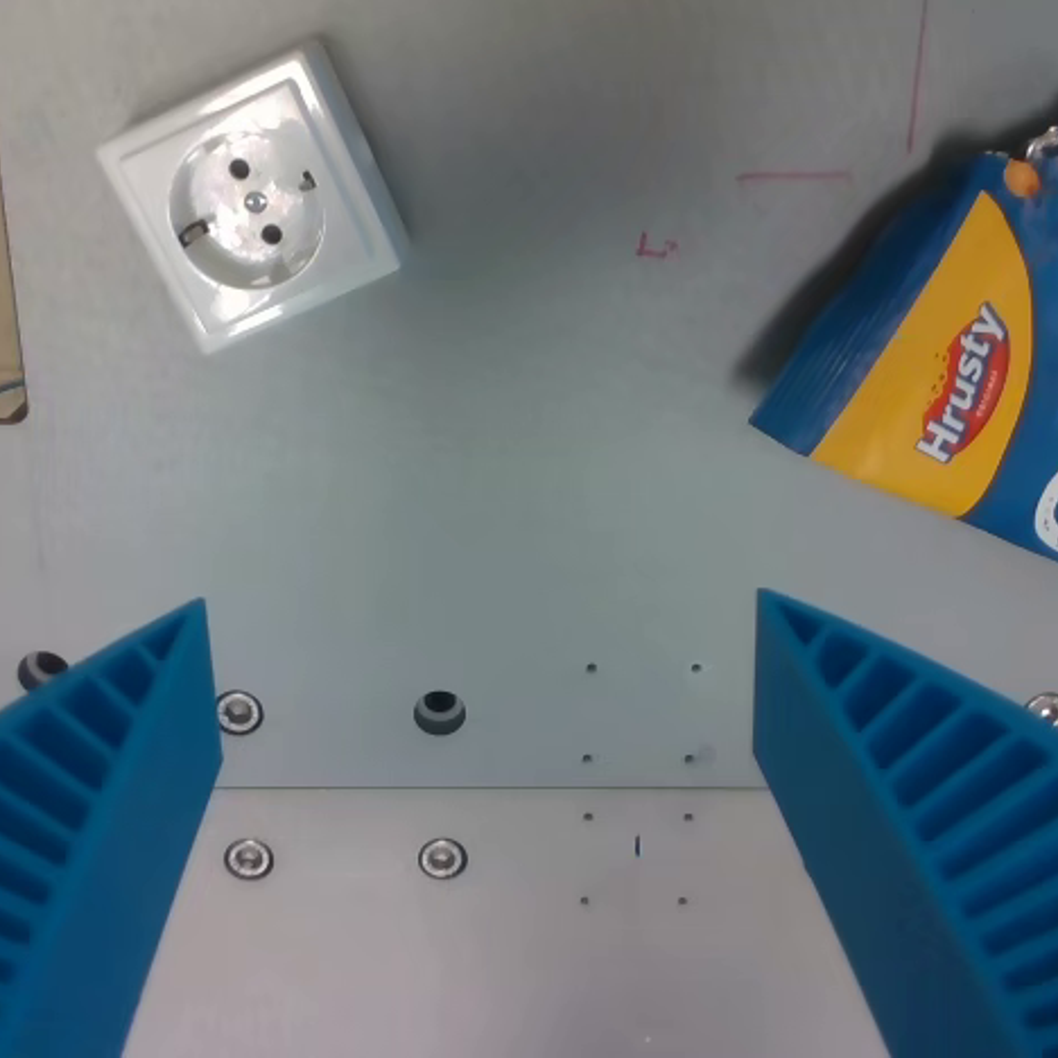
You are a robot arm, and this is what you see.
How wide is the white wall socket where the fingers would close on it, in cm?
about 6.8cm
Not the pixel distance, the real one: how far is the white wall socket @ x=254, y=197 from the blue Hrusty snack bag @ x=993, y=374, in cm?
about 21.8cm
